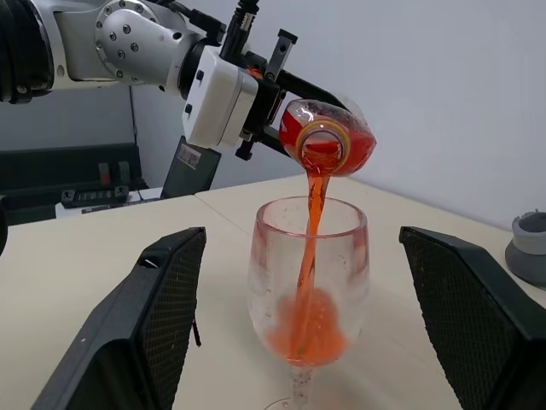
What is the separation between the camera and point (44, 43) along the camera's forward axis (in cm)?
22.2

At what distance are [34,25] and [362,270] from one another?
262mm

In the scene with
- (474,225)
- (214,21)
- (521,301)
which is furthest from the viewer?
(474,225)

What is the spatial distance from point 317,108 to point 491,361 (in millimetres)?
158

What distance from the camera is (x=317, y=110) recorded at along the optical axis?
0.192 m

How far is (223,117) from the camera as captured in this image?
0.192 m

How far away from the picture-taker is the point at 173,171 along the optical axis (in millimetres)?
1035

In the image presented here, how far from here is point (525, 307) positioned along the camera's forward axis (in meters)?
0.061

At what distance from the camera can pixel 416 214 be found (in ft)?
2.193

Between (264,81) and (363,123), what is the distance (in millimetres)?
67

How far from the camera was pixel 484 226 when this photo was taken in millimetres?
622

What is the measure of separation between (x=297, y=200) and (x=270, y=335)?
0.080 m

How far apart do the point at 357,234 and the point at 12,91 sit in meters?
0.247

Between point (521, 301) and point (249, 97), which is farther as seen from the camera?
point (249, 97)

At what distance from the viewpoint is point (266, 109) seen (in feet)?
0.721

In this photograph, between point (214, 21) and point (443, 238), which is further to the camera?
point (214, 21)

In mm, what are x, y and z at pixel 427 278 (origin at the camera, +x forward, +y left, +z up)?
(87, -41, -18)

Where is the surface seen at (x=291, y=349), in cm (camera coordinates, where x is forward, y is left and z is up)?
(19.1, -1.2, -8.2)

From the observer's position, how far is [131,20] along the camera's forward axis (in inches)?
9.00

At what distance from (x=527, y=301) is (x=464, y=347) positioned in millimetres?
16

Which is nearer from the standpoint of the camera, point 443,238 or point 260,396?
point 443,238

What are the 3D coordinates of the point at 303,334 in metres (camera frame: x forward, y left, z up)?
(0.188, -0.019, -0.072)

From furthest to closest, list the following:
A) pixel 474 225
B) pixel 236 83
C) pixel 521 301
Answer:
pixel 474 225 → pixel 236 83 → pixel 521 301
